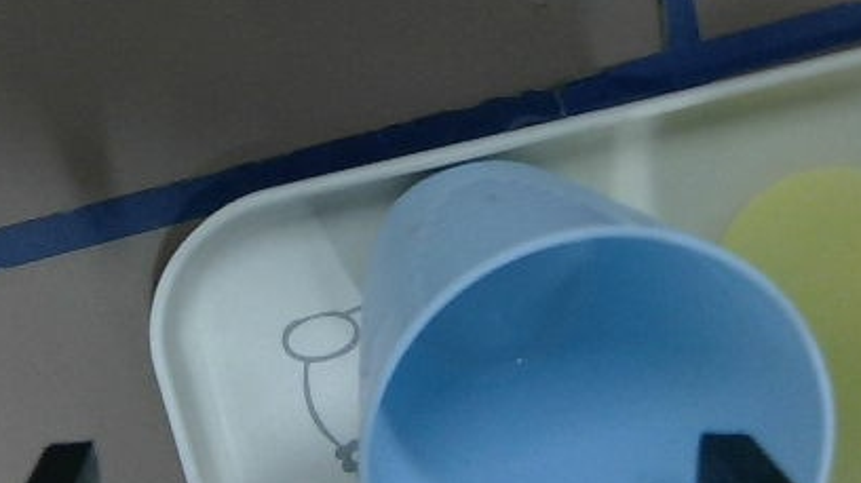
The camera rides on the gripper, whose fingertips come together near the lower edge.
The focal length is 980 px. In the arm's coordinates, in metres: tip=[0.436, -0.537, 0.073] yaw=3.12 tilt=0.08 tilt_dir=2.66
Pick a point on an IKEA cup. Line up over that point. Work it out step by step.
IKEA cup: at (583, 412)
Going straight down, the gripper lands at: (388, 446)
Error right in the picture ≈ 0.046 m
Error up in the picture ≈ -0.013 m, ignoring height (the point only appears above the landing spot because of the viewpoint)
Picture right, in the arm's axes = (cos(yaw), sin(yaw)) = (cos(3.12), sin(3.12)) = (-1.000, 0.022)
Picture up, in the arm's axes = (-sin(yaw), cos(yaw)) = (-0.022, -1.000)
Move = error right × picture right + error up × picture up = 0.046 × (-1.000, 0.022) + (-0.013) × (-0.022, -1.000) = (-0.046, 0.014) m
New position = tip + move = (0.436, -0.537) + (-0.046, 0.014) = (0.390, -0.523) m
Length of the move = √((-0.046)² + 0.014²) = 0.048 m
Lined up before moving (within 0.02 m)? 0.048 ≥ 0.02, so no
